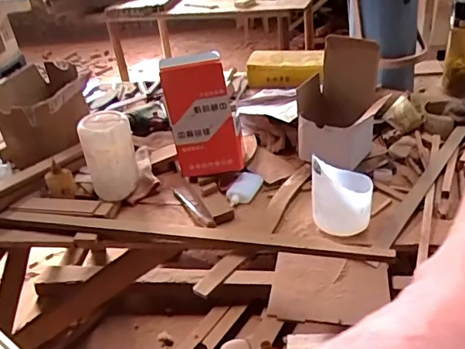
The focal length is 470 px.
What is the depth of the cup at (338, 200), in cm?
78.9
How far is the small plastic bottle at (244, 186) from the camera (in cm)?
90.6
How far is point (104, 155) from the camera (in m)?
0.832
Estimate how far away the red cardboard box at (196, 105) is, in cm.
87.5
